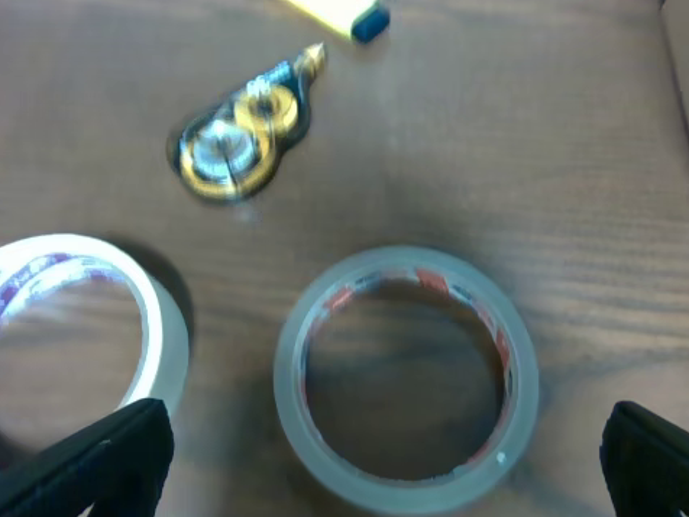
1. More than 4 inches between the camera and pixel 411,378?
Yes.
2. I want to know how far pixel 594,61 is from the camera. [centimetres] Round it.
24 centimetres.
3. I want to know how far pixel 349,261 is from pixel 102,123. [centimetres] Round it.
15 centimetres.
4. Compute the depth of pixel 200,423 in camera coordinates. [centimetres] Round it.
18 centimetres.
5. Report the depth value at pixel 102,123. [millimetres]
240 millimetres.
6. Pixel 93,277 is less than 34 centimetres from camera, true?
Yes.
